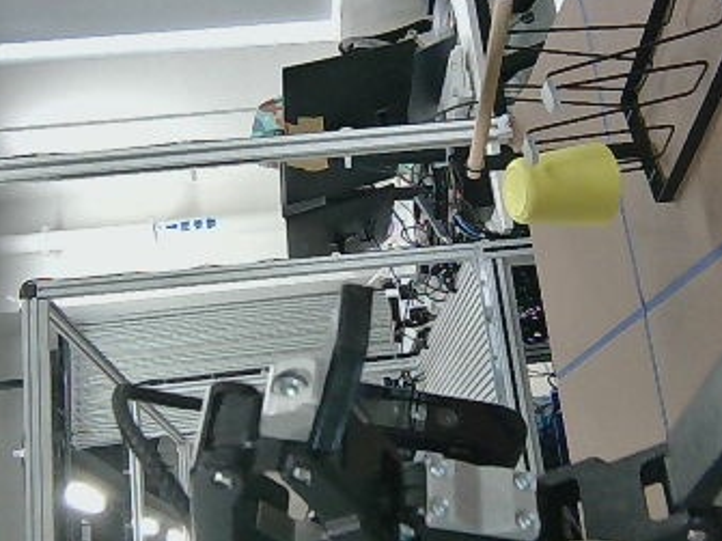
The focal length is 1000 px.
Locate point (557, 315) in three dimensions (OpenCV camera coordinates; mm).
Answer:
(271, 63, 1372)

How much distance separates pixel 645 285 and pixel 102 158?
81.2 cm

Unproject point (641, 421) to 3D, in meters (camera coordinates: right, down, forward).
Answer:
(0.303, 0.163, 1.072)

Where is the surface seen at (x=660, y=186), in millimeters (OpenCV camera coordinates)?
(282, -79, 934)

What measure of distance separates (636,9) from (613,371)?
41.5 centimetres

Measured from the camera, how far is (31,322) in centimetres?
200.5

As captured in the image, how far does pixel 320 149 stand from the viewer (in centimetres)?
145.8

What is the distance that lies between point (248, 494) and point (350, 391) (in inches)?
1.78

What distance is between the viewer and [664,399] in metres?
1.00

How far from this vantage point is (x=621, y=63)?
1011 millimetres

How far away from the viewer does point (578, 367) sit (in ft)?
4.23

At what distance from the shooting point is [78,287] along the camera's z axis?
2047mm

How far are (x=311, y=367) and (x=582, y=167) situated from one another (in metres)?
0.61

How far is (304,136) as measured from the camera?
4.812 ft

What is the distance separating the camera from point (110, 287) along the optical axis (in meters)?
2.08

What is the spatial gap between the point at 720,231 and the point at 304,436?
634 millimetres

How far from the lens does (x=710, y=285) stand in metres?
0.86
